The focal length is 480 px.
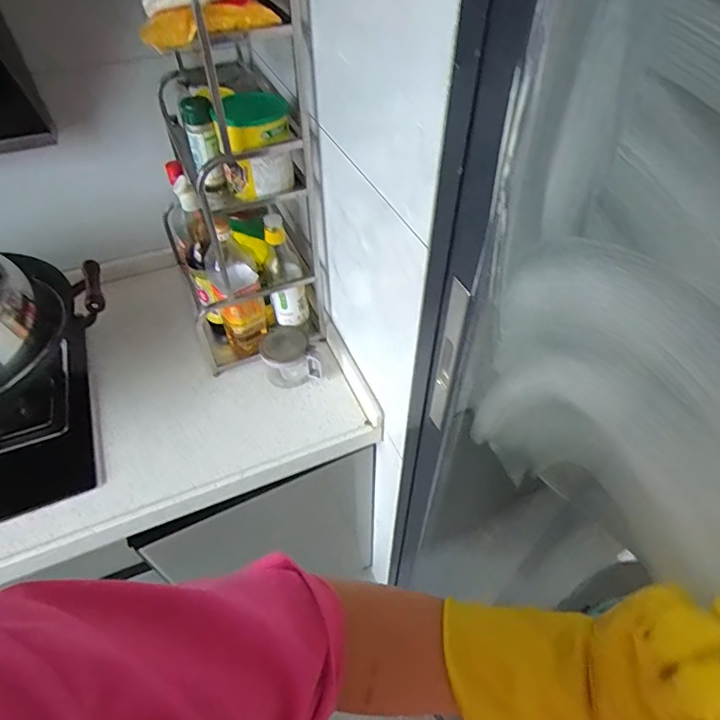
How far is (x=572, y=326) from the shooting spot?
31.1 centimetres

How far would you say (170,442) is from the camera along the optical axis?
2.555ft

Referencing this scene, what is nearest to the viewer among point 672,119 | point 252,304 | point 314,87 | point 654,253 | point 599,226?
point 672,119

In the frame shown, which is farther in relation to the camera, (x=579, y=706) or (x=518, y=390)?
(x=518, y=390)

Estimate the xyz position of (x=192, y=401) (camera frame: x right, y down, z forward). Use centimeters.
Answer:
(-29.0, 7.1, 82.9)

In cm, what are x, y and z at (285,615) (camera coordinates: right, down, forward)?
(-4.7, 16.1, 30.2)

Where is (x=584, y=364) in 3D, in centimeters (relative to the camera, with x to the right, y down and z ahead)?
(14.5, 0.3, 30.8)

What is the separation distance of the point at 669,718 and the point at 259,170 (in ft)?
2.168

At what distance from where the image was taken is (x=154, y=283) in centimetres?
106.0

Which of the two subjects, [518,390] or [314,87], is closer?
[518,390]

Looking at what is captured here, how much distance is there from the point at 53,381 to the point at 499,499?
983 millimetres

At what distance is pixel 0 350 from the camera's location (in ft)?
2.325

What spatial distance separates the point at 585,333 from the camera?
0.300 meters

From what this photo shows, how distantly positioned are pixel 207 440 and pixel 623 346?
66.0 centimetres

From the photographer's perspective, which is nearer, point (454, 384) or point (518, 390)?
point (518, 390)

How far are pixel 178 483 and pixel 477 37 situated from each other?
67.2cm

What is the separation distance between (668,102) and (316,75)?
48.1 cm

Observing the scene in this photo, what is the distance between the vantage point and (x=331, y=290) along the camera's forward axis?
0.816 m

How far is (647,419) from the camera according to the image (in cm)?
27.8

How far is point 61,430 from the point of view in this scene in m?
0.777

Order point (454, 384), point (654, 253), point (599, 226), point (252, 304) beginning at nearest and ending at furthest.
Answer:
1. point (654, 253)
2. point (599, 226)
3. point (454, 384)
4. point (252, 304)

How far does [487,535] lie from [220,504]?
71.3 cm

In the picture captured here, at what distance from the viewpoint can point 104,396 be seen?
845 mm
